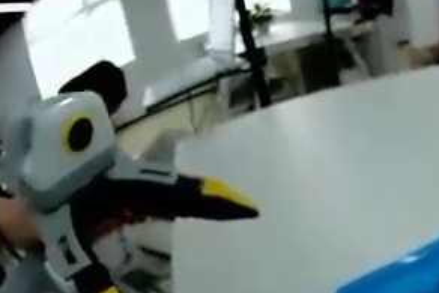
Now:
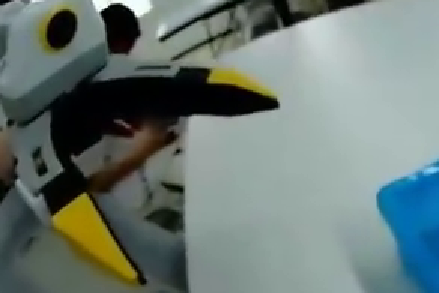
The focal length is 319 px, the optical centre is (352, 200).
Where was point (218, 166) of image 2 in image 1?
[203, 248]
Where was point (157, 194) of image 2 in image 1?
[134, 255]
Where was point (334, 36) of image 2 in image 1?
[307, 122]
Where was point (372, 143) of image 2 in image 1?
[335, 237]
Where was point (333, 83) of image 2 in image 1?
[303, 175]
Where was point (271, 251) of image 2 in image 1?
out of view
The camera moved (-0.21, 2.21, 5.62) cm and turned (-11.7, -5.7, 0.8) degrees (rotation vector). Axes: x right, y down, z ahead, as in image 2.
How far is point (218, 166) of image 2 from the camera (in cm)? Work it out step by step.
Same point in image 1: (203, 248)
Lens distortion: too large to triangulate
Depth by eye ≈ 31.2 cm
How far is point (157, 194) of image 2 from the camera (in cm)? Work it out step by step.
Same point in image 1: (134, 255)
Lens distortion: too large to triangulate
Depth by eye ≈ 73.9 cm
